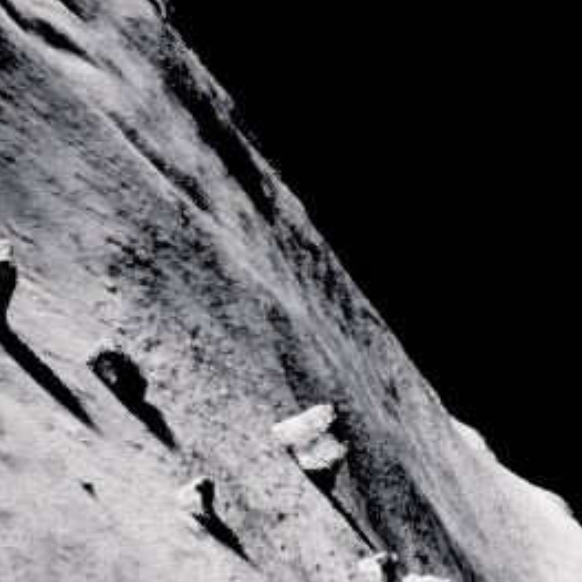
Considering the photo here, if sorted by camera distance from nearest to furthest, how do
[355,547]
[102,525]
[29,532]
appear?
[29,532] < [102,525] < [355,547]

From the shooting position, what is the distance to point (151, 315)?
49.0m

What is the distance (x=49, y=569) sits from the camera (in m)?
10.1

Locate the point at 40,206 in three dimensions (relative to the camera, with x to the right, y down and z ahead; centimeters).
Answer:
(-1555, -508, 4369)

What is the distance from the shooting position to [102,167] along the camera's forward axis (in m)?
63.3

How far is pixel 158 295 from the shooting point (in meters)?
53.9

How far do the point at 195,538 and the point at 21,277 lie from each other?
17519 mm

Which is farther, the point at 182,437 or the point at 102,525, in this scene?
the point at 182,437

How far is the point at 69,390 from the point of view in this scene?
22.9 meters

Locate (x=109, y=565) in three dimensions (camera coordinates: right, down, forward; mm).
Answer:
(-3428, 5223, 12485)

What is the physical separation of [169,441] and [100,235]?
2562 cm

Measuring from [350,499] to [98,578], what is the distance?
59783 mm

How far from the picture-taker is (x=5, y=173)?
137ft

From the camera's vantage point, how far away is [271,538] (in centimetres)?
3068

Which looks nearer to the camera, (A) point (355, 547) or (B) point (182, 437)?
(B) point (182, 437)

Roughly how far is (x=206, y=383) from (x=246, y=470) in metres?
11.0

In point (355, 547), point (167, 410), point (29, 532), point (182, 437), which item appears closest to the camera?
point (29, 532)

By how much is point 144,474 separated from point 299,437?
32871mm

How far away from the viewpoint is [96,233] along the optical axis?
165ft

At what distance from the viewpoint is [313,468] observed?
53.0m

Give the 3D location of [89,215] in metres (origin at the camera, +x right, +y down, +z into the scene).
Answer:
(-14.68, -5.24, 51.52)

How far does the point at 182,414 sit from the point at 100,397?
11958mm
